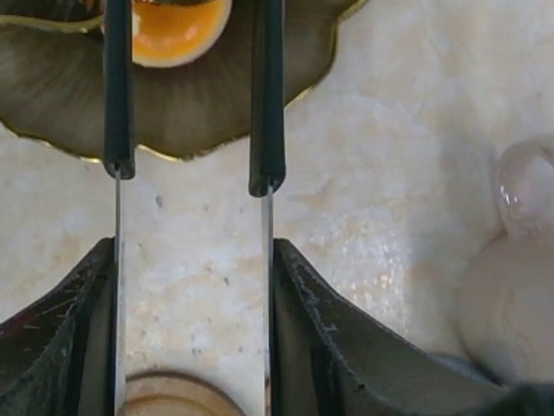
Query: Tell me the distance from the viewpoint to pixel x=306, y=284.
Result: Around 0.115 m.
Query: camera to pixel x=159, y=79 distance pls
Result: 0.327 m or so.
Query: Tell me how far into the scene pixel x=525, y=415 sits, measured from the camera.
Result: About 0.041 m from the camera.
Query: What is the depth separation between pixel x=70, y=363 and pixel x=340, y=128, the farther of the two?
Result: Depth difference is 0.273 m.
